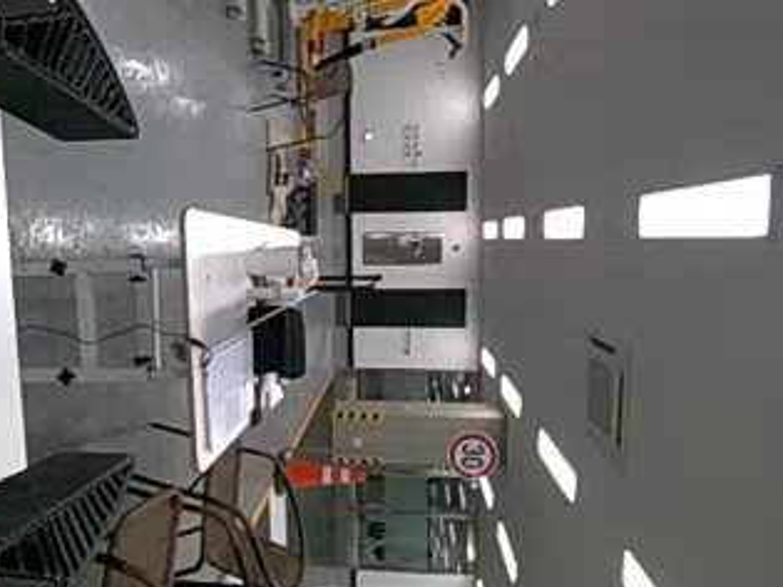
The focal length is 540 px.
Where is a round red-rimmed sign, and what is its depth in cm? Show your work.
Location: (473, 448)
Edge pixels: (448, 455), (498, 455)
Size in pixels = 498 − 448 = 50 px
True size ≈ 45.2 cm
Depth = focal length × true size / size in pixels = 540 × 45.2 / 50 = 488.2 cm
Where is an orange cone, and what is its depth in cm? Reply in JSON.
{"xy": [306, 473], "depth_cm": 485.6}
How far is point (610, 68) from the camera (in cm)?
407.6
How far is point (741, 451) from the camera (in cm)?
249.5
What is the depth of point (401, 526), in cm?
978.7
